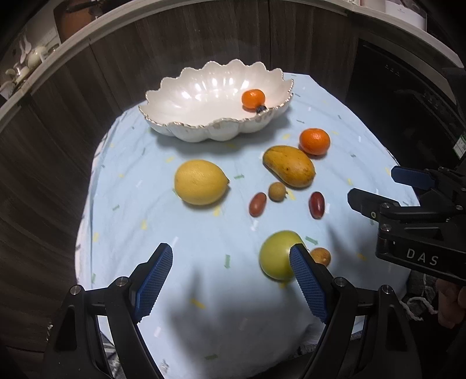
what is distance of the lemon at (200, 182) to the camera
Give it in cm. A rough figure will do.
19 centimetres
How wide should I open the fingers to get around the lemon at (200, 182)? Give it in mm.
61 millimetres
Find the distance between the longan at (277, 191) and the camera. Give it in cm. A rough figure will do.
21 centimetres
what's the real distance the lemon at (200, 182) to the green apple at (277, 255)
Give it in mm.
107 millimetres
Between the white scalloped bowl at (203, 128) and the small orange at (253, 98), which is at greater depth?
The small orange
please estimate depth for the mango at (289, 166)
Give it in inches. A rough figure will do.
8 inches
